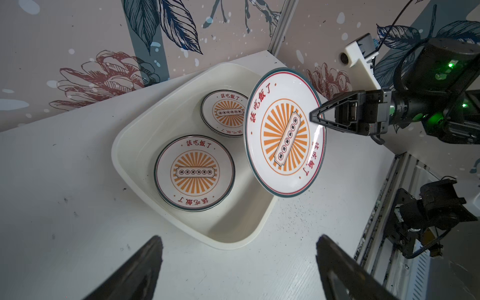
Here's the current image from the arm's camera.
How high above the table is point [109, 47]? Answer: Its height is 11.3 cm.
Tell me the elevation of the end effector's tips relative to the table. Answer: The drop is 28.9 cm.
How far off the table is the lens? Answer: It's 39.3 cm up.
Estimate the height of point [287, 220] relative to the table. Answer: Its height is 0.0 cm.
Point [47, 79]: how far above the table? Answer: Its height is 7.3 cm.
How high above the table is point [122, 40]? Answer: It's 12.4 cm up.
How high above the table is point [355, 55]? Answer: Its height is 29.8 cm.
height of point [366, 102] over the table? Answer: Its height is 25.9 cm.
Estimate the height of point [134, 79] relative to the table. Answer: It's 2.1 cm up.
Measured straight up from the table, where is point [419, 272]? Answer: Its height is 0.0 cm.
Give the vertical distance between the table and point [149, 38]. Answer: It's 11.9 cm up.
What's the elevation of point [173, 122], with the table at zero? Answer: Its height is 2.2 cm.
